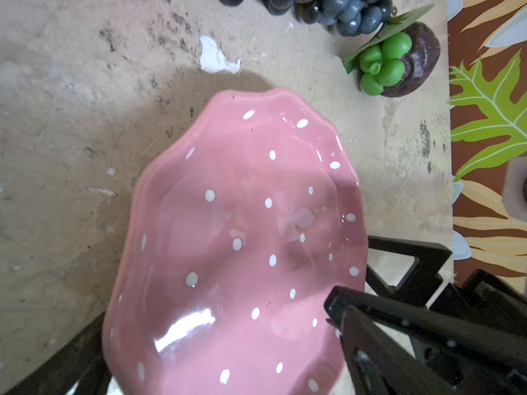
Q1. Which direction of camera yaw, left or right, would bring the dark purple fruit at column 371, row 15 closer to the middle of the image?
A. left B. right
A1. B.

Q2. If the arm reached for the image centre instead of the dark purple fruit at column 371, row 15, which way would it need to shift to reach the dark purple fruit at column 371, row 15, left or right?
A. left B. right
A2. B.

